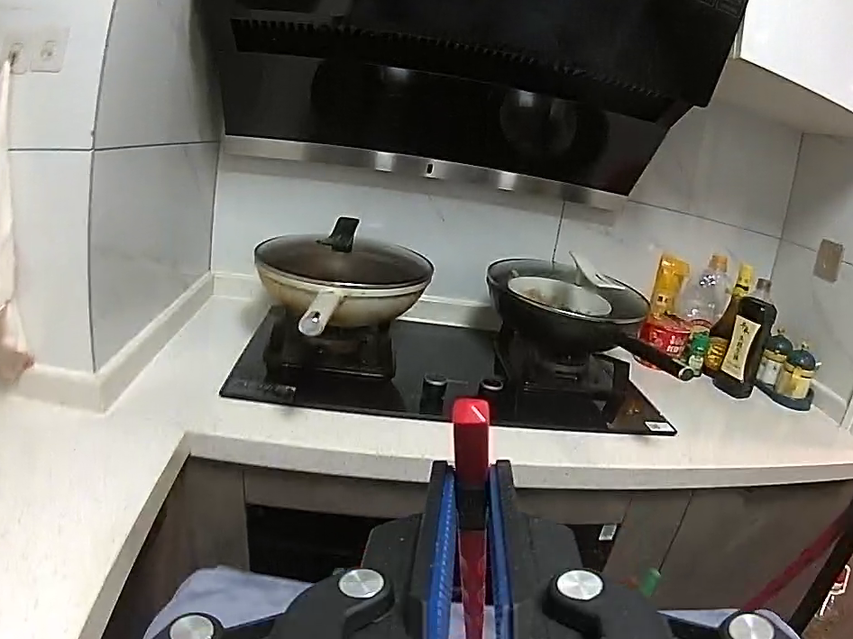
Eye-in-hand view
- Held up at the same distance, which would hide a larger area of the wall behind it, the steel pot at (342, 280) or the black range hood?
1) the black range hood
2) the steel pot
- 1
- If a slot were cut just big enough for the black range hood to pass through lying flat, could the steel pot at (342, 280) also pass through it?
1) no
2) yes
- 2
